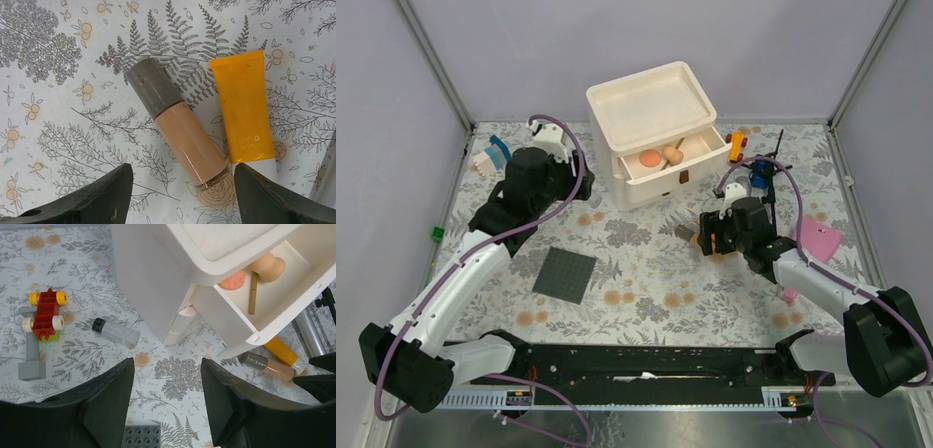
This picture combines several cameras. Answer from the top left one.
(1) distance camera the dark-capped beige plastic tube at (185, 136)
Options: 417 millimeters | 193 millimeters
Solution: 193 millimeters
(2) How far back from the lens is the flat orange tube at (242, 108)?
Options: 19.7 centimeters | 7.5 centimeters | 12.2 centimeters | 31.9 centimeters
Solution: 19.7 centimeters
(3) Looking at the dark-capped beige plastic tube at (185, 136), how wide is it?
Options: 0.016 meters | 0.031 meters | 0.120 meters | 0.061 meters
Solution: 0.031 meters
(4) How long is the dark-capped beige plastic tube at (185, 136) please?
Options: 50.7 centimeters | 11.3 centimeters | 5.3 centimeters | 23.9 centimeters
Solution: 11.3 centimeters
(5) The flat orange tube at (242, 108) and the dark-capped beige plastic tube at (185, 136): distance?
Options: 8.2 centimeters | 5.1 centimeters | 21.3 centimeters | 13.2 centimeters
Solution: 5.1 centimeters
